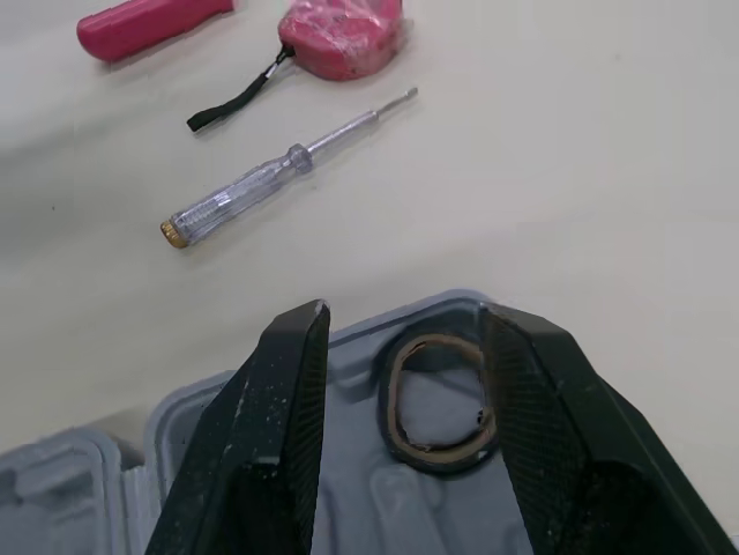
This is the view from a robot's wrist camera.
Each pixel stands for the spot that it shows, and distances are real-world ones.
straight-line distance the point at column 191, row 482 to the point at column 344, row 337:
90 millimetres
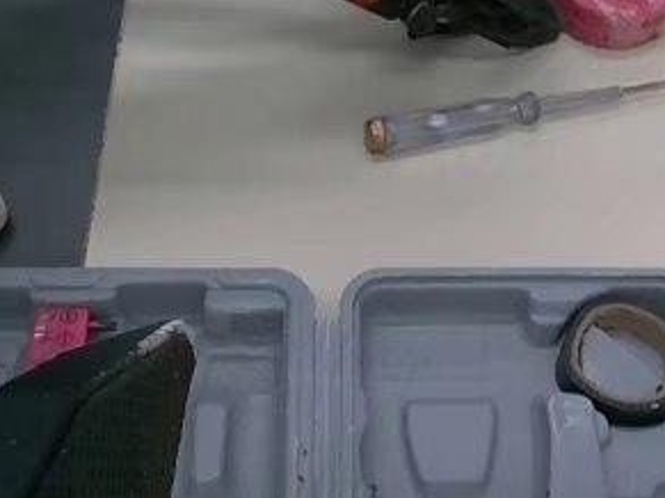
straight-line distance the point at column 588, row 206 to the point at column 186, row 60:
175 millimetres
